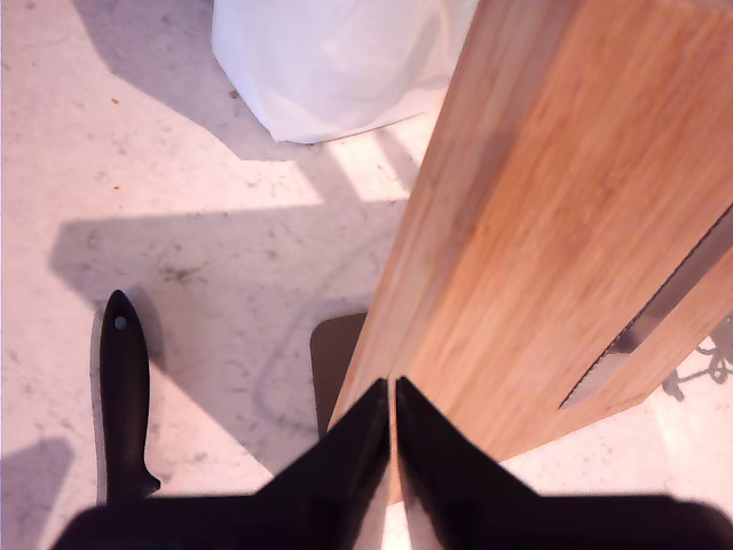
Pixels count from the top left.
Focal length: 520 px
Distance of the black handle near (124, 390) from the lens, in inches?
10.8 inches
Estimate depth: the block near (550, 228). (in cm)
16.6 centimeters
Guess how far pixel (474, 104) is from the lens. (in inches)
5.4 inches
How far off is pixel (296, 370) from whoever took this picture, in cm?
32.2 centimeters
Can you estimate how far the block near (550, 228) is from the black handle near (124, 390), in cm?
22.9 centimeters
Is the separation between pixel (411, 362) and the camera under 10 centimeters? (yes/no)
no
